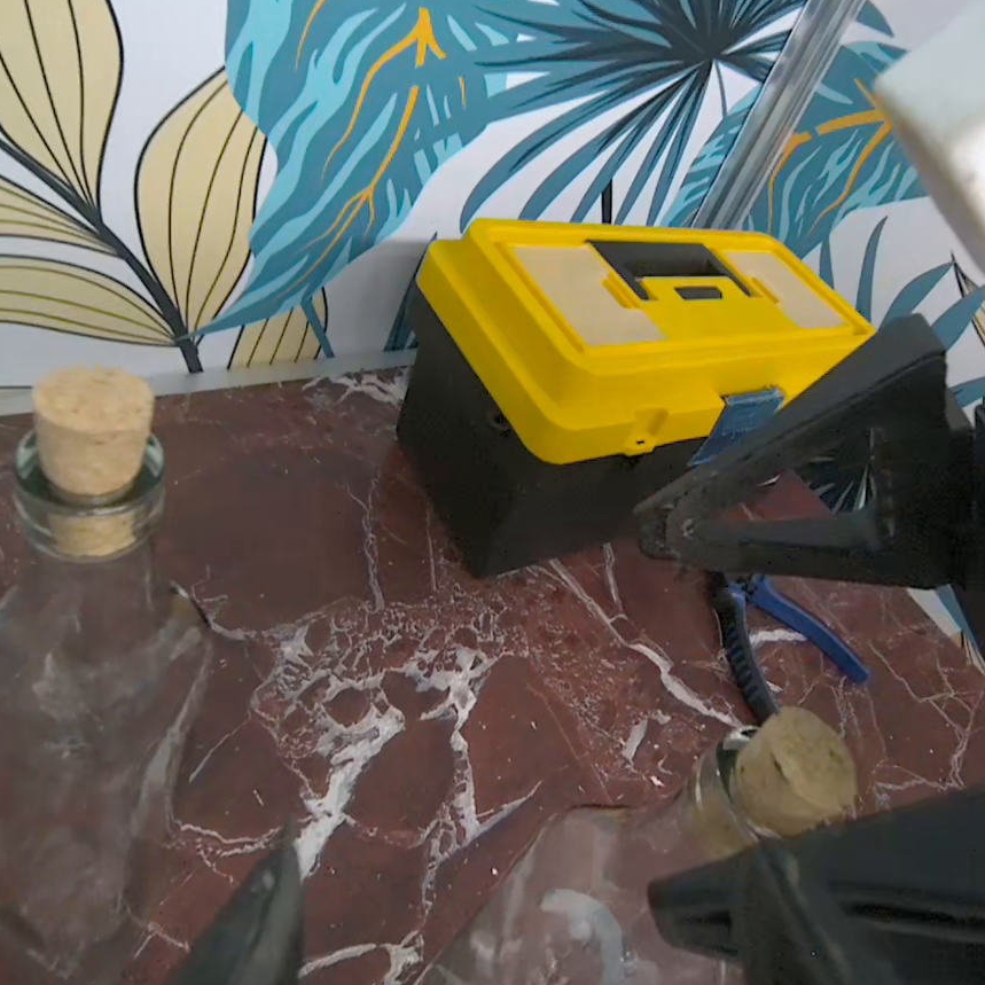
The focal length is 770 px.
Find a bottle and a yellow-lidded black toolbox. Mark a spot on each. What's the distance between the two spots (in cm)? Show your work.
Bottle: at (79, 678), depth ≈ 19.2 cm
Yellow-lidded black toolbox: at (607, 343), depth ≈ 45.4 cm
Offset in the image plane ≈ 19.2 cm
Depth offset = 45.4 - 19.2 = 26.2 cm
Total distance = √(offset in the image plane² + depth offset²) = √(19.2² + 26.2²) = 32.5 cm
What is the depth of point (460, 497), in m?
0.524
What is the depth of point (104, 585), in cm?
18.2
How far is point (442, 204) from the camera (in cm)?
63.7
